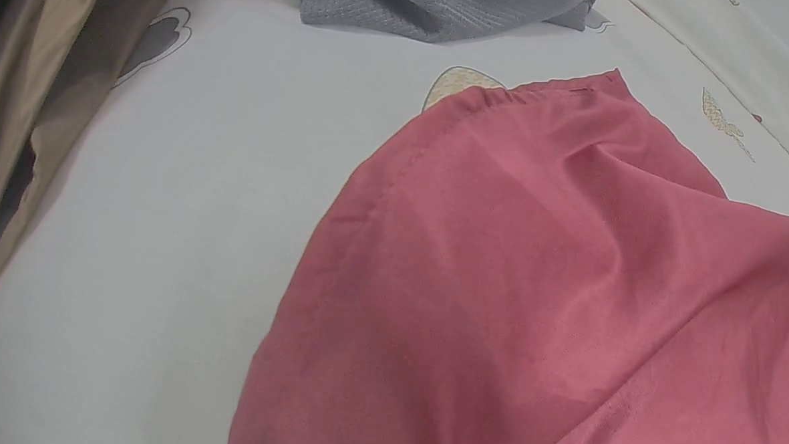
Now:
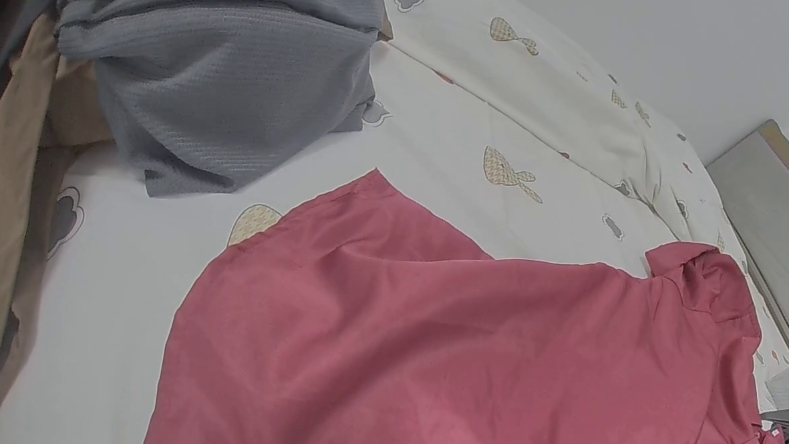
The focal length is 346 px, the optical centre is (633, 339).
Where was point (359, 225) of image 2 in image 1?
[610, 126]
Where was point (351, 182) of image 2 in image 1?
[585, 78]
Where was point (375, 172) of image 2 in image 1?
[614, 74]
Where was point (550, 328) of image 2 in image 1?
out of view
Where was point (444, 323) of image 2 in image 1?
[734, 271]
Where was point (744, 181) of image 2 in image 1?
out of view
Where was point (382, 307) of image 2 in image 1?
[674, 230]
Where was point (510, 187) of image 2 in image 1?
[727, 137]
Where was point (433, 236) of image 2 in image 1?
[683, 165]
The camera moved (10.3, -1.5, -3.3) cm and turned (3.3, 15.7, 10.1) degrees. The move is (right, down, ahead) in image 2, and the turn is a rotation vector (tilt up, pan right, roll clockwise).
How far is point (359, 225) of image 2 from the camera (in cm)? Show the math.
Same point in image 1: (610, 126)
Lens distortion: too large to triangulate
Depth by eye ≈ 17.7 cm
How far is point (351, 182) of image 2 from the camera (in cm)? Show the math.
Same point in image 1: (585, 78)
Lens distortion: too large to triangulate
Depth by eye ≈ 18.7 cm
